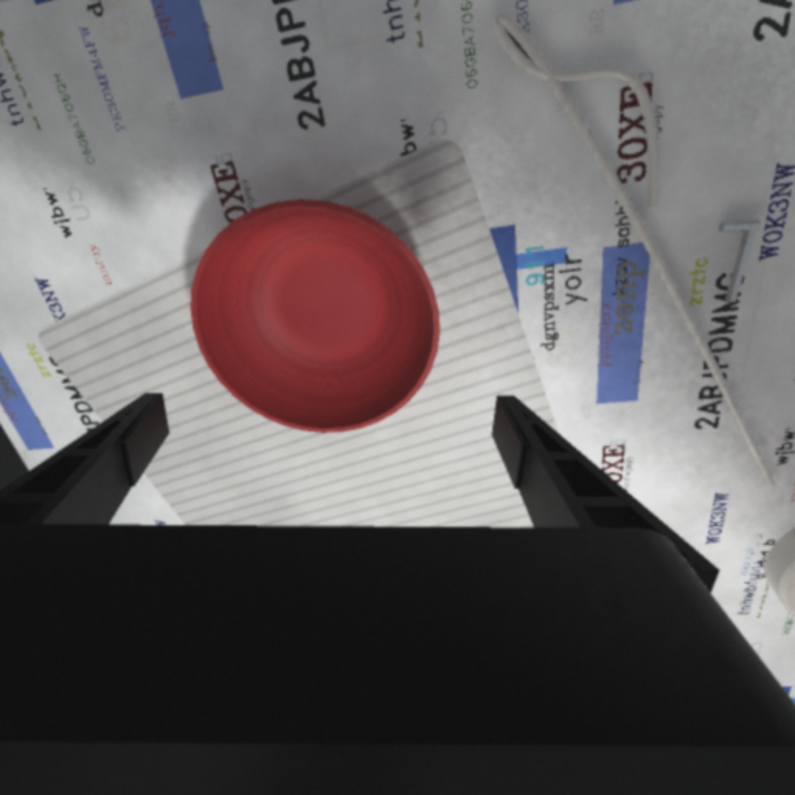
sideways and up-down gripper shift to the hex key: 195 mm right, 31 mm up.
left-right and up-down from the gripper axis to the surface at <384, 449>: 25 mm right, 105 mm down.
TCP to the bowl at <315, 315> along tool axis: 135 mm.
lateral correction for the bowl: 16 mm left.
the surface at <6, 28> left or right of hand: Left.
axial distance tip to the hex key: 106 mm.
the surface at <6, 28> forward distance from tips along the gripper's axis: 144 mm.
